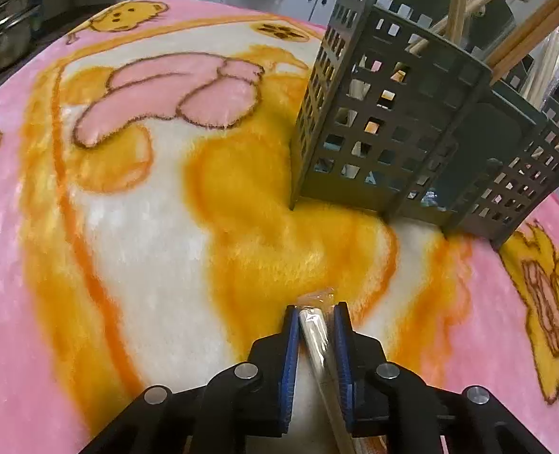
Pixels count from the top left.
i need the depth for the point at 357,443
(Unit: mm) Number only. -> 83
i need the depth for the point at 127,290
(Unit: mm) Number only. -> 109
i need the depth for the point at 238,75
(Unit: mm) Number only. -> 240
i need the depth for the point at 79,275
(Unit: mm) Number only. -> 106
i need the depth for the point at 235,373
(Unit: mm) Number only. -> 76
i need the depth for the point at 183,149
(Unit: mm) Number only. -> 165
